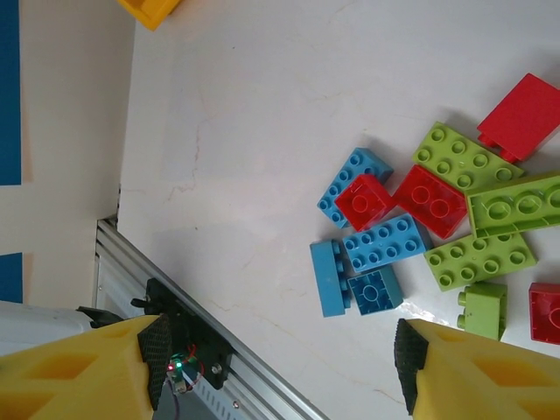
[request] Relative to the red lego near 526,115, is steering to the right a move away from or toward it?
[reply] toward
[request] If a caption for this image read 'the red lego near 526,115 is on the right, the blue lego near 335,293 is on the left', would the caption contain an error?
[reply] no
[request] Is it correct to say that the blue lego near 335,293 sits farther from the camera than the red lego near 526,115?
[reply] yes
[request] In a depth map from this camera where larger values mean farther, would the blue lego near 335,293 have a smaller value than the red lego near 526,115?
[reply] no
